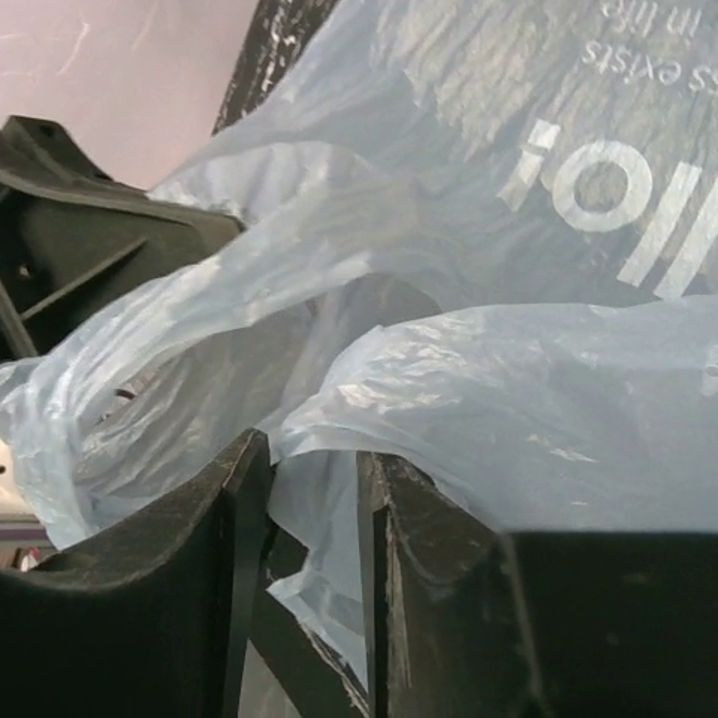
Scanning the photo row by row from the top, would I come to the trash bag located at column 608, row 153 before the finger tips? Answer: yes
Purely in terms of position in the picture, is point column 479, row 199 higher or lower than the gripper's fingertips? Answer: higher
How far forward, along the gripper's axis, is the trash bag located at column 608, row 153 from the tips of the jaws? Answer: ~17.4 centimeters
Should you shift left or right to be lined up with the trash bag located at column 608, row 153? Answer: right
